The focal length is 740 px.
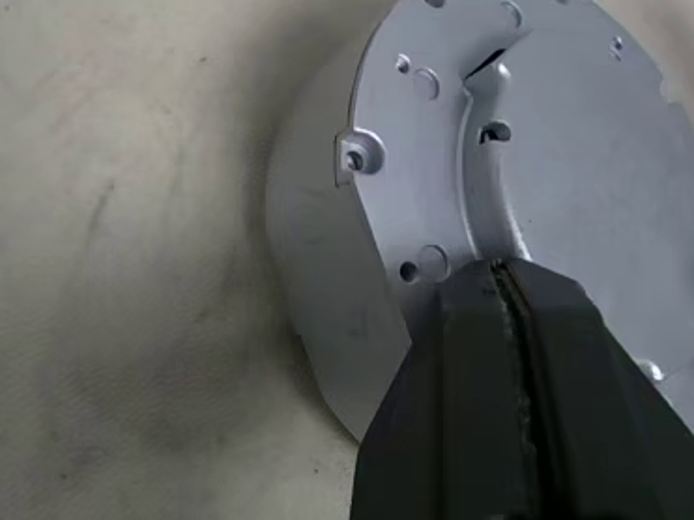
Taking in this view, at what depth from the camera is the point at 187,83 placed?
126mm

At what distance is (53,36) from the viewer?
0.117m

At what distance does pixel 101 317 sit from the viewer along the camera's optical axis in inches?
4.31

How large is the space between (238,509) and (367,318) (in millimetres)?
35

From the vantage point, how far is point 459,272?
0.332ft

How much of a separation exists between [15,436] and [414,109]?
0.071 m

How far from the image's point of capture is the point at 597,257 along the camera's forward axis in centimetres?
11.8

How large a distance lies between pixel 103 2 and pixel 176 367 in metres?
0.061

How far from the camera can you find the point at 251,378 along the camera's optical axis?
0.120 m

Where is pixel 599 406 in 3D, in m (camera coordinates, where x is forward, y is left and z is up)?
(0.066, -0.023, -0.013)

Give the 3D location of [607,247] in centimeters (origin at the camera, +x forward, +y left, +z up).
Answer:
(12.0, -4.3, 0.2)

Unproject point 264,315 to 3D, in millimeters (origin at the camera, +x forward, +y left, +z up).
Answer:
(124, 13, -9)

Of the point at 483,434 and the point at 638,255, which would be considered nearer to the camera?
the point at 483,434

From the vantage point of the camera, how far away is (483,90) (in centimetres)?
11.6

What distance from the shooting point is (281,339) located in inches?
4.90

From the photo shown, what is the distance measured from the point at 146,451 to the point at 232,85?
0.062 meters

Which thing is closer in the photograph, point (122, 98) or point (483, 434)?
point (483, 434)

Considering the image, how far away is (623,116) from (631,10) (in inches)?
3.96

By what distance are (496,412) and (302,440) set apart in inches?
2.46

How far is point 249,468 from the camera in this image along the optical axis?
0.117 metres

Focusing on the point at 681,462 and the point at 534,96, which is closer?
the point at 681,462
